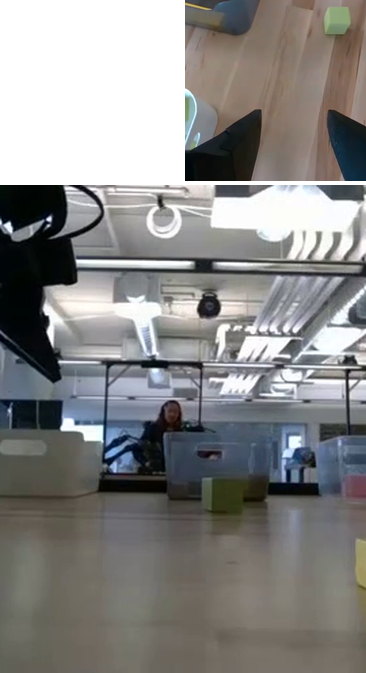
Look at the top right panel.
1. what sideways move puts the gripper in line with the loose green cube seen at (337,20)?
[a] left: 7 centimeters [b] right: 7 centimeters
[b] right: 7 centimeters
2. Suppose you drive the end effector forward by 10 centimeters. Would you still come up short of the loose green cube seen at (337,20)?
[a] Yes [b] No
[a] Yes
